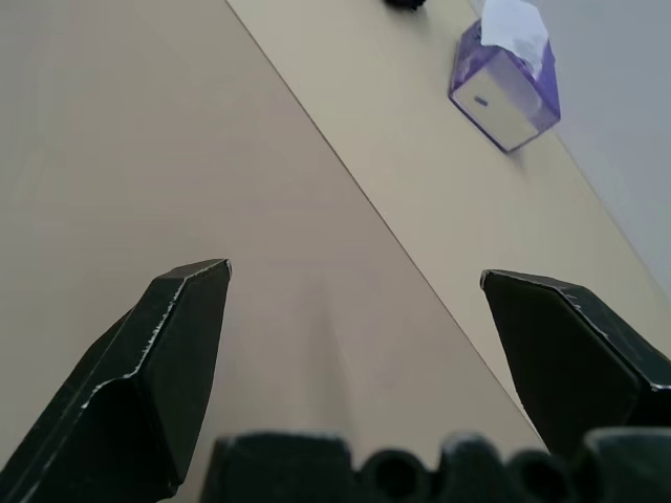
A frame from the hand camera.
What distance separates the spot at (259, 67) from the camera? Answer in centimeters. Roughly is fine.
24 cm
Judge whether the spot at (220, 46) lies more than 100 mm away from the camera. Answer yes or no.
Yes
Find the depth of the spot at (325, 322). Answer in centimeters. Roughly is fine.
19 cm
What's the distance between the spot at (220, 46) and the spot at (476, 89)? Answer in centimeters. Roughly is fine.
25 cm
